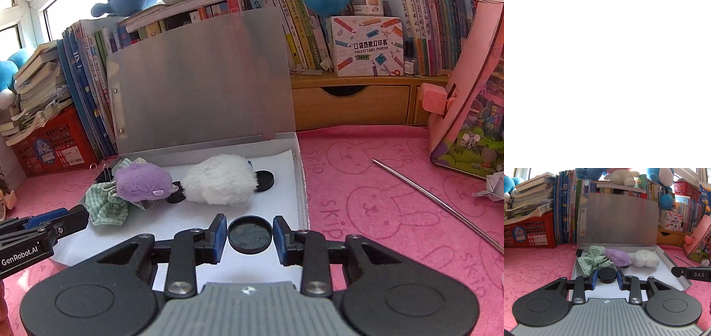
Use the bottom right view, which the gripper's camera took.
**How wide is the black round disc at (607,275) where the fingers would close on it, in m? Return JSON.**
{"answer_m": 0.03}

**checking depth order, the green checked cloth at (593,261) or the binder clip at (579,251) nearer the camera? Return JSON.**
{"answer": "green checked cloth"}

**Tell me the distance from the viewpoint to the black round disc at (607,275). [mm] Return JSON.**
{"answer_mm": 136}

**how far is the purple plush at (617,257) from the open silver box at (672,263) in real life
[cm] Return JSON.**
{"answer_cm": 20}

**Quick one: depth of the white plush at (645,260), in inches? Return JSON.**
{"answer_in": 10}

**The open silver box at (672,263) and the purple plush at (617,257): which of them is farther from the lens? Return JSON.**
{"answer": "open silver box"}

